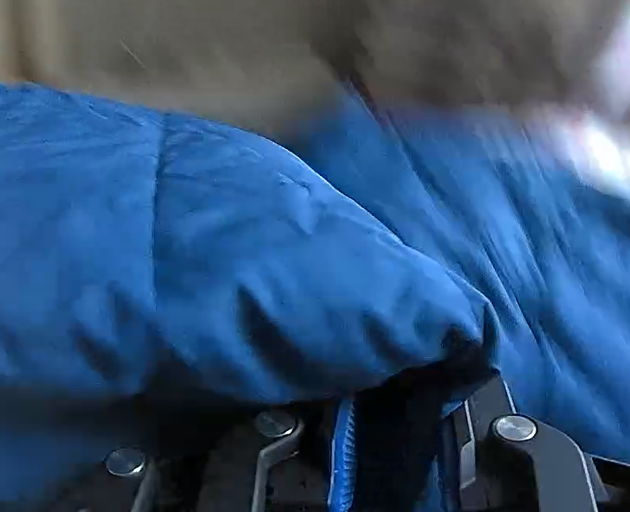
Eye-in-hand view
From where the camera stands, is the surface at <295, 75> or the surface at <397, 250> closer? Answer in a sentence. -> Of the surface at <295, 75> and the surface at <397, 250>, the camera is closer to the surface at <397, 250>.
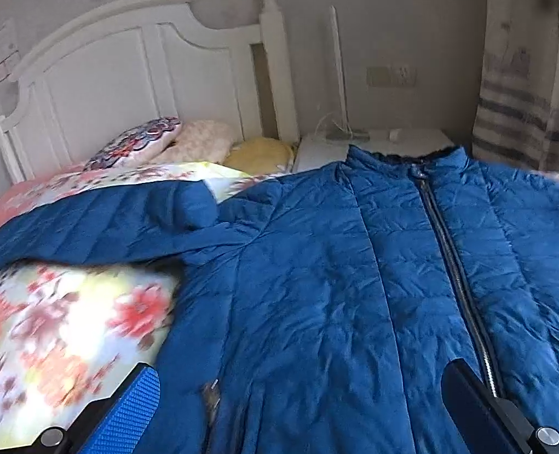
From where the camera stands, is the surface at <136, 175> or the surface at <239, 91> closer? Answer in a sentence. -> Of the surface at <136, 175> and the surface at <239, 91>, the camera is closer to the surface at <136, 175>.
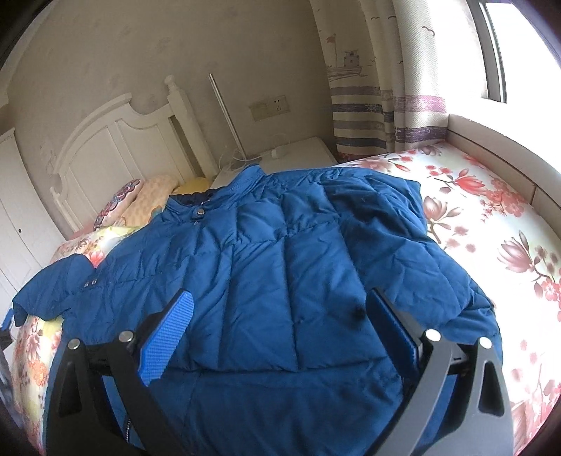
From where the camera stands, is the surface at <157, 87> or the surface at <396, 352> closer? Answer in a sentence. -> Of the surface at <157, 87> and the surface at <396, 352>, the camera is closer to the surface at <396, 352>.
